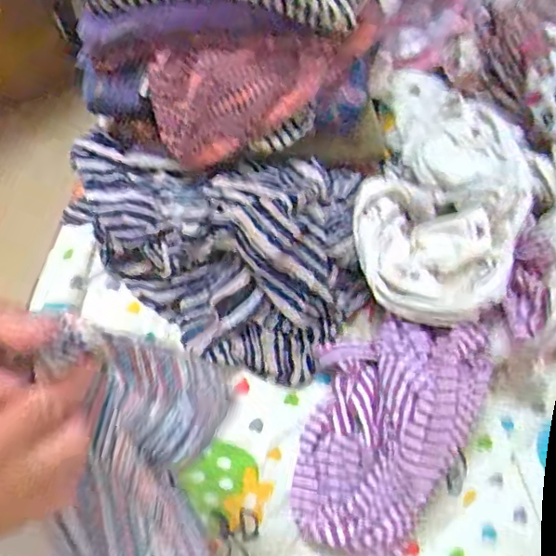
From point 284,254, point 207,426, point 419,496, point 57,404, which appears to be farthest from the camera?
point 284,254

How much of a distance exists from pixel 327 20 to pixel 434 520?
45.2cm

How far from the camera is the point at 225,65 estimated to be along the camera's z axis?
510 millimetres

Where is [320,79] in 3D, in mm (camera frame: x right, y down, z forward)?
(38, -177, 517)

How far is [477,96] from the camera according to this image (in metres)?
0.62

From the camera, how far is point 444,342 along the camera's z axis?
0.51 m

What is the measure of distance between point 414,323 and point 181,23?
32.8 cm

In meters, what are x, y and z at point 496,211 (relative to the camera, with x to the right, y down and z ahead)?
(0.191, -0.058, 0.507)

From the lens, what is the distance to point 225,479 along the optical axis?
54.2cm

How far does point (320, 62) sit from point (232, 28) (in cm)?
8.1

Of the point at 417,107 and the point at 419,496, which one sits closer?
the point at 419,496

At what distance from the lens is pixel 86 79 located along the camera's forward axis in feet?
1.83

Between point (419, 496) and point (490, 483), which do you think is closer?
point (419, 496)

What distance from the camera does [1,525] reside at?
286 mm

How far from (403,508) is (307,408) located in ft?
0.40

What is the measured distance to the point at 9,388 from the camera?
11.31 inches

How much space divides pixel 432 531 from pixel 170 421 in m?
0.31

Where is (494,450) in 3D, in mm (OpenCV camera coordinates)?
(206, 164, 552)

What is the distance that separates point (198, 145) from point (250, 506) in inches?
13.27

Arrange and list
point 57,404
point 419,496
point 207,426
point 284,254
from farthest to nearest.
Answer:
point 284,254
point 419,496
point 207,426
point 57,404

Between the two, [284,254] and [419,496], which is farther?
[284,254]

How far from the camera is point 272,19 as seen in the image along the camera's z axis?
491 millimetres

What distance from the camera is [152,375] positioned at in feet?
1.09
